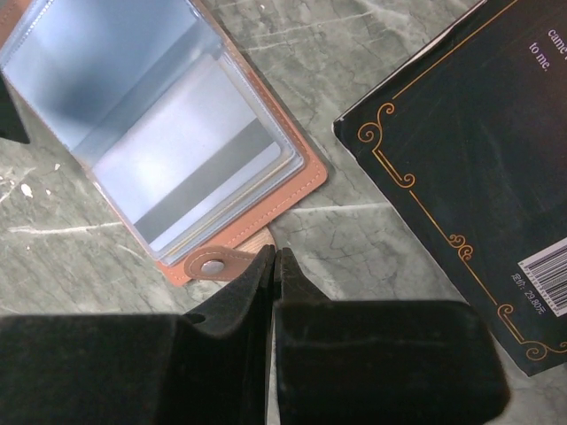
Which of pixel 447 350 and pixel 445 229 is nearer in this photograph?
pixel 447 350

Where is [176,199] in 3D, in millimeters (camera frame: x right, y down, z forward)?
(-55, -5, 168)

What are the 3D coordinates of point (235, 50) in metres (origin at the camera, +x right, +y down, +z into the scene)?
(-0.024, -0.071, 0.154)

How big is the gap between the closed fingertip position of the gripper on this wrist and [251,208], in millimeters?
28

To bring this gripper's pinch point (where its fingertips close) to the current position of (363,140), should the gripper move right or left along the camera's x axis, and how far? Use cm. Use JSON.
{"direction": "right", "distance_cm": 3.1}

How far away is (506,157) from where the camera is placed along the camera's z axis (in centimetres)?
12.8

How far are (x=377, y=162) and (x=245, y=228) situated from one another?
7.1 cm

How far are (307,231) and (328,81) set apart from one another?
0.069 meters

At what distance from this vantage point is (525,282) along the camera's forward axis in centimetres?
14.2

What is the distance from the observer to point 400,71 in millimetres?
122

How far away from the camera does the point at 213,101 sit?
6.09 inches

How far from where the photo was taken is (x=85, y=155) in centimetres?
17.5

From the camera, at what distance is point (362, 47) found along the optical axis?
5.61 inches

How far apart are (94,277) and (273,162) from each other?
137 millimetres

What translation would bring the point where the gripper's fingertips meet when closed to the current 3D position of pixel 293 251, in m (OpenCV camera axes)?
(0.005, 0.004, 0.025)

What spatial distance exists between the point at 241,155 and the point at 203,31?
0.183 feet

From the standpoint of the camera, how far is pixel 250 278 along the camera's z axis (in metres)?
0.104

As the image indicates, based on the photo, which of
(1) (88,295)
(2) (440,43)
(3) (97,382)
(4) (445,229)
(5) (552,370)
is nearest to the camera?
(3) (97,382)

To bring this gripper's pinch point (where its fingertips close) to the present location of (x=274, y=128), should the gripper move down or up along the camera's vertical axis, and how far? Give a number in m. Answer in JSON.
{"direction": "up", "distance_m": 0.053}

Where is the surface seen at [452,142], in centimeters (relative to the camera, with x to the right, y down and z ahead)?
(6.1, -2.5, 13.0)

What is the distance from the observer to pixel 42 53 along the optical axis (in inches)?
6.50

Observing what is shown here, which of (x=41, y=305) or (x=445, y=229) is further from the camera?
(x=41, y=305)

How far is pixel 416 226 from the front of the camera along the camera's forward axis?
0.141 metres

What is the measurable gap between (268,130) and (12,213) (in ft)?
0.566

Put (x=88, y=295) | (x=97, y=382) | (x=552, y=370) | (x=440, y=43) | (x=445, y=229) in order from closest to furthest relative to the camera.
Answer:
(x=97, y=382), (x=440, y=43), (x=445, y=229), (x=552, y=370), (x=88, y=295)

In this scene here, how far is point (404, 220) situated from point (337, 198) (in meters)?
0.034
